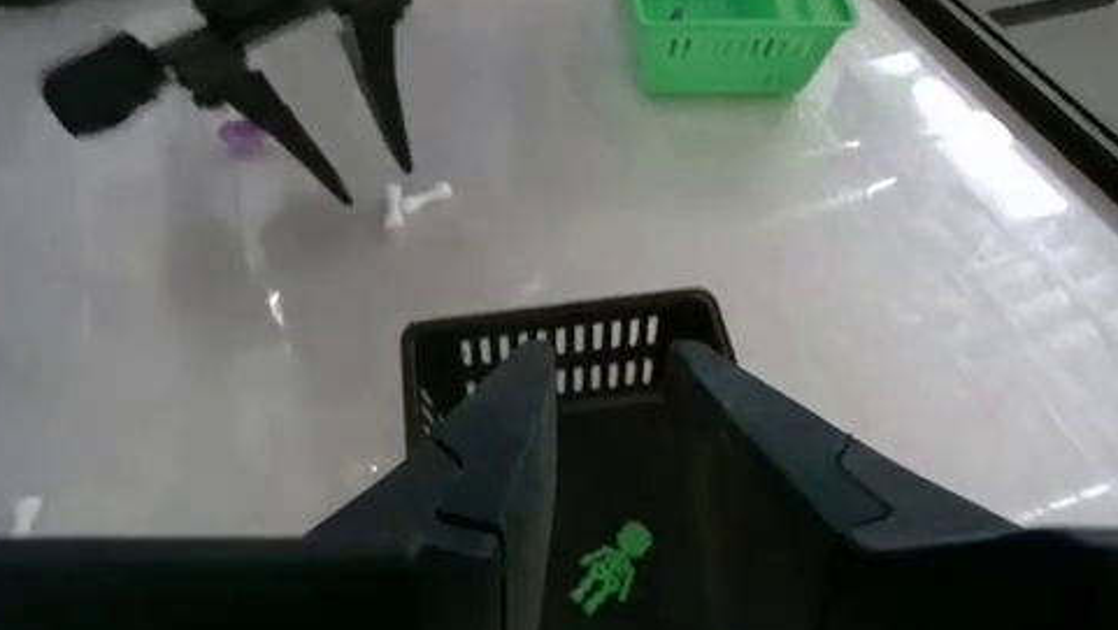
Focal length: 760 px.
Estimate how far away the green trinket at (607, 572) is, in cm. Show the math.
Physical size ~ 3.3 cm
Opposite edges: (589, 615), (628, 524)
Apparent size = sqrt((628 - 589)**2 + (615 - 524)**2) = 99 px
Depth = focal length * physical size / apparent size = 760 * 3.3 / 99 = 25.3 cm
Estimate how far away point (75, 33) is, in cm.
43.5
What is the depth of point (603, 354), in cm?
28.4
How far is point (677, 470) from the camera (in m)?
0.283
